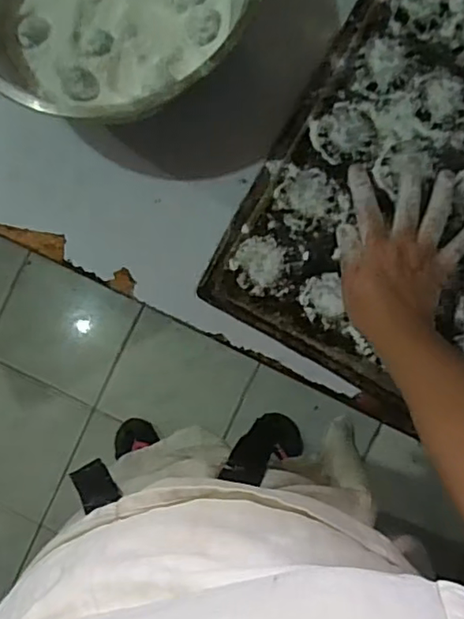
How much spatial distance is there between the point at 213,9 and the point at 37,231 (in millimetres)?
296

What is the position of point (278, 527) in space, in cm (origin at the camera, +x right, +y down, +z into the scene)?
(2.5, 12.6, 32.6)

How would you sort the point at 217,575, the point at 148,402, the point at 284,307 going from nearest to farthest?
the point at 217,575
the point at 284,307
the point at 148,402

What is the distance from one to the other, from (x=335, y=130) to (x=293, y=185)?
0.073 m

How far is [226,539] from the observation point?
30.9 centimetres

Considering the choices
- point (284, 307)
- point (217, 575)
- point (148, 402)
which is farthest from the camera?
point (148, 402)

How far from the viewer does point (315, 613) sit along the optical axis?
0.217 meters

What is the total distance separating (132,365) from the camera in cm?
134.2

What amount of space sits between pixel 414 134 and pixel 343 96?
87 millimetres

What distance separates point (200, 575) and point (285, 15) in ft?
1.908

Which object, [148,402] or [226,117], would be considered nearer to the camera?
[226,117]

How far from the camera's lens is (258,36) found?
2.123ft

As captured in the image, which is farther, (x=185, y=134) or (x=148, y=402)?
(x=148, y=402)

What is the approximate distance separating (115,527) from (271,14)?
550 mm

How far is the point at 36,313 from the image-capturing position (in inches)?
54.61

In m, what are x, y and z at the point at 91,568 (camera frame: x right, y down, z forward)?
(-0.073, 0.134, 0.283)

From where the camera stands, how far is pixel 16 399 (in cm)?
138.9

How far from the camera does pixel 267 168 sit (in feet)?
2.124

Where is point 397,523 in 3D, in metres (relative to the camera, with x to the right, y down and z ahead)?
(0.306, 0.406, 1.087)

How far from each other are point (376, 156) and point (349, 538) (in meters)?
0.437

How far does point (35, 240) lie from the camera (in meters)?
0.642

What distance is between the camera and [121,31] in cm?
60.4

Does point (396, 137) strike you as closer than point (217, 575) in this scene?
No
